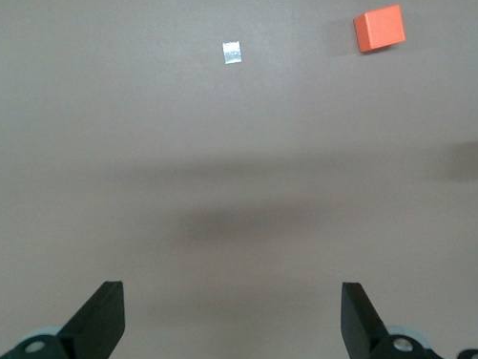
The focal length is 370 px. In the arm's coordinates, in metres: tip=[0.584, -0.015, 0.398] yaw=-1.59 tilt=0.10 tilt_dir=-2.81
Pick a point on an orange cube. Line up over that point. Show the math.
Orange cube: pixel (380, 28)
Going straight down, the gripper lands at: (240, 143)
Error right in the picture ≈ 0.193 m
Error up in the picture ≈ 0.160 m
Picture right, in the arm's axes = (cos(yaw), sin(yaw)) = (cos(-1.59), sin(-1.59)) = (-0.019, -1.000)
Picture up, in the arm's axes = (-sin(yaw), cos(yaw)) = (1.000, -0.019)
Move = error right × picture right + error up × picture up = 0.193 × (-0.019, -1.000) + 0.160 × (1.000, -0.019) = (0.156, -0.196) m
Target = tip + move = (0.584, -0.015) + (0.156, -0.196) = (0.740, -0.211) m
Length of the move = √(0.156² + (-0.196)²) = 0.251 m
Already lined up (within 0.02 m)? 0.251 ≥ 0.02, so no
